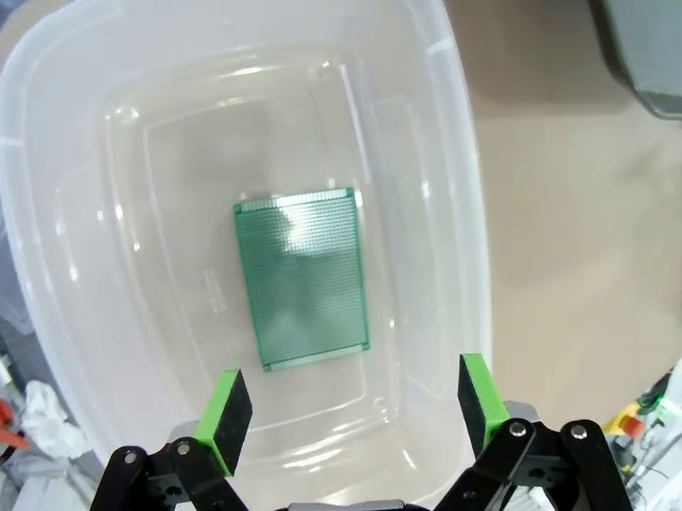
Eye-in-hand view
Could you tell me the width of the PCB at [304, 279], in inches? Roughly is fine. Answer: I'd put it at 3 inches.
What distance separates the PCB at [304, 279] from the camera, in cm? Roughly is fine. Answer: 27 centimetres from the camera.
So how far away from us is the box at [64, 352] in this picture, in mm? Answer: Close to 147 millimetres.
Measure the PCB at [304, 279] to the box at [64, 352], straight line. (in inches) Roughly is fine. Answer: Looks like 6 inches.
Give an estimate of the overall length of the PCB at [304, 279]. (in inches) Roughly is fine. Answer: It's about 5 inches long.
